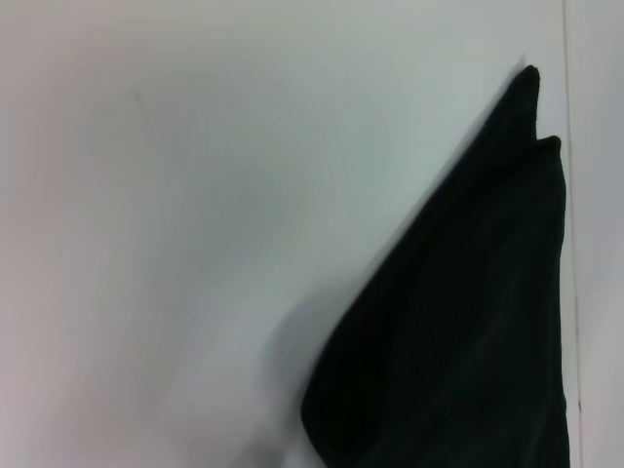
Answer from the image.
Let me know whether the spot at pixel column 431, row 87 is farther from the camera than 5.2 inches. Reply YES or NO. YES.
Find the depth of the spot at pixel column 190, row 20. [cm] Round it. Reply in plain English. Relative to the camera, the spot at pixel column 190, row 20 sits at a depth of 13 centimetres.
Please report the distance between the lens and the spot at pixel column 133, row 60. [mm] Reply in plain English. The camera is separated from the spot at pixel column 133, row 60 by 122 millimetres.
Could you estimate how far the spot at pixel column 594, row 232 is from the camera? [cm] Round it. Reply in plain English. The spot at pixel column 594, row 232 is at a depth of 45 centimetres.
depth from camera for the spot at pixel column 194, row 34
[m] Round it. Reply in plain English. In this image, the depth of the spot at pixel column 194, row 34 is roughly 0.13 metres.
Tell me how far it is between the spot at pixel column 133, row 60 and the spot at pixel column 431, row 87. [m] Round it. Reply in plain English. The direct distance between the spot at pixel column 133, row 60 and the spot at pixel column 431, row 87 works out to 0.13 metres.
